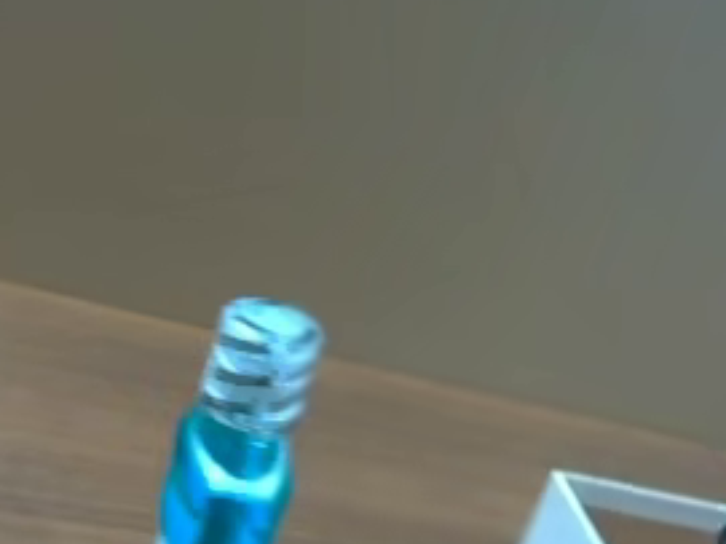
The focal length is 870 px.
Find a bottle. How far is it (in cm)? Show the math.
Pixel: (231, 456)
Endpoints: (162, 512), (271, 543)
Apparent size = √((271 - 162)² + (543 - 512)²) = 113 px
Physical size ≈ 3.5 cm
Depth = focal length · physical size / apparent size = 870 · 3.5 / 113 = 26.9 cm
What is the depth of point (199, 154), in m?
0.60
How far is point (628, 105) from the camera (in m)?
0.60
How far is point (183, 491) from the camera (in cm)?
26.4
